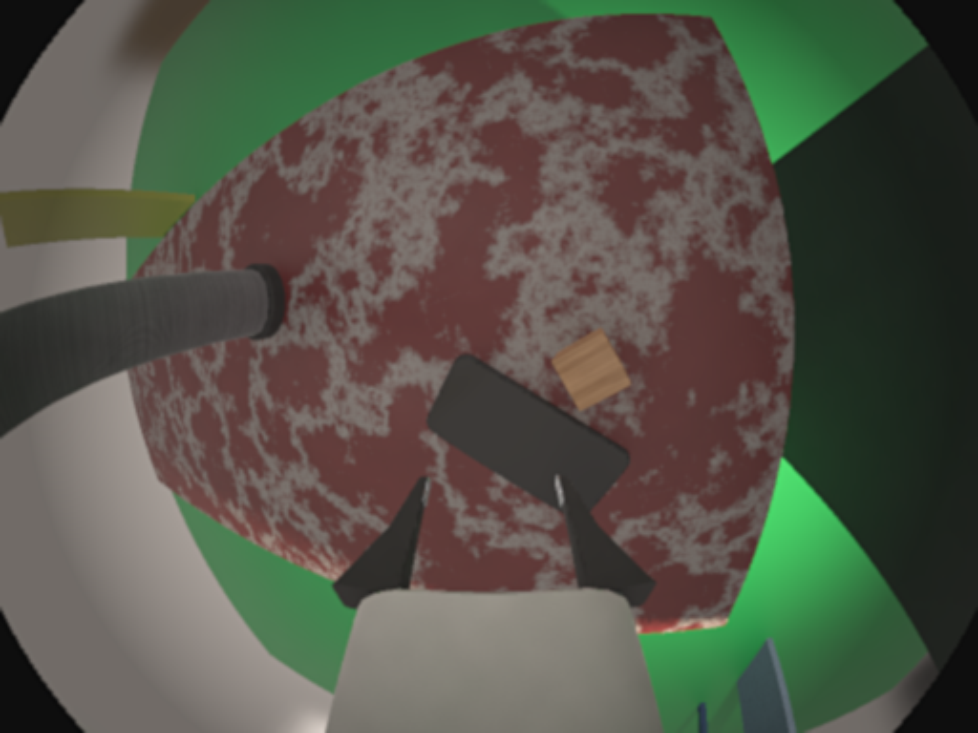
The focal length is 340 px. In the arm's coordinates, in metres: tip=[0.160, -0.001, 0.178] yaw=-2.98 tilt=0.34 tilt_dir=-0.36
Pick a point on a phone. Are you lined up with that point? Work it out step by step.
Phone: pixel (522, 434)
Spot straight below the gripper: (527, 421)
Offset right in the image: about -0.004 m
Offset up in the image: about -0.012 m
Image right, in the arm's axes = (cos(yaw), sin(yaw)) = (cos(-2.98), sin(-2.98)) = (-0.987, -0.161)
Image up, in the arm's axes = (-sin(yaw), cos(yaw)) = (0.161, -0.987)
Move = offset right * image right + offset up * image up = -0.004 * (-0.987, -0.161) + (-0.012) * (0.161, -0.987) = (0.002, 0.012) m
Goal = tip + move = (0.160, -0.001) + (0.002, 0.012) = (0.162, 0.011) m
Length of the move = sqrt(0.002^2 + 0.012^2) = 0.012 m
Lined up (within 0.02 m)? 0.012 < 0.02, so yes
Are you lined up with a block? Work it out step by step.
Block: pixel (591, 369)
Spot straight below the gripper: (527, 421)
Offset right in the image: about 0.046 m
Offset up in the image: about 0.049 m
Image right, in the arm's axes = (cos(yaw), sin(yaw)) = (cos(-2.98), sin(-2.98)) = (-0.987, -0.161)
Image up, in the arm's axes = (-sin(yaw), cos(yaw)) = (0.161, -0.987)
Move = offset right * image right + offset up * image up = 0.046 * (-0.987, -0.161) + 0.049 * (0.161, -0.987) = (-0.038, -0.056) m
Goal = tip + move = (0.160, -0.001) + (-0.038, -0.056) = (0.122, -0.057) m
Length of the move = sqrt((-0.038)^2 + (-0.056)^2) = 0.068 m
Lined up (within 0.02 m)? 0.068 >= 0.02, so no
